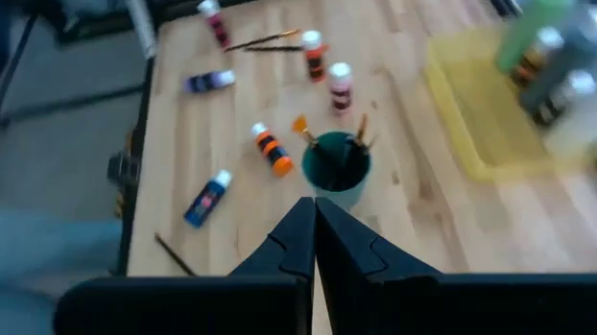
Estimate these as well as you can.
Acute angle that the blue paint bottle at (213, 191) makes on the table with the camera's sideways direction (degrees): 58
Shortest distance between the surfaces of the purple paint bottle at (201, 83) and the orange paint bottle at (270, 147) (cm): 13
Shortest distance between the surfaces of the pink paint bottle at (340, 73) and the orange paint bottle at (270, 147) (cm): 11
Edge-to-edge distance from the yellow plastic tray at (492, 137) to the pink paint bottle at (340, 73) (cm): 13
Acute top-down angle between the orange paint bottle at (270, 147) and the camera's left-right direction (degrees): 60
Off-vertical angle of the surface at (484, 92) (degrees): 89
